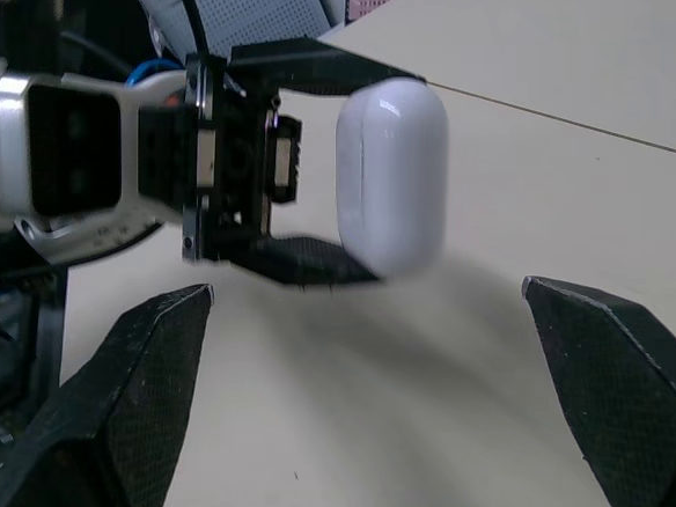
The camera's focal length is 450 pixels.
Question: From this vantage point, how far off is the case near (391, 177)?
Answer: The depth of the case near (391, 177) is 0.098 metres.

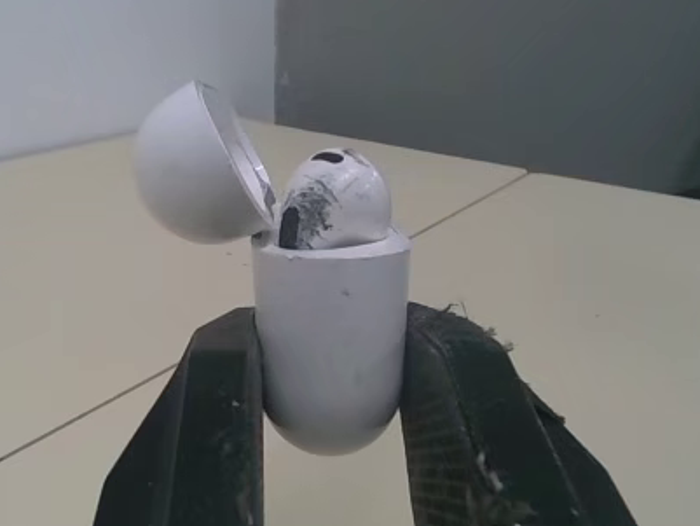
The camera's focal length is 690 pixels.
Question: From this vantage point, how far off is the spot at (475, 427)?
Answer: The depth of the spot at (475, 427) is 0.067 metres.

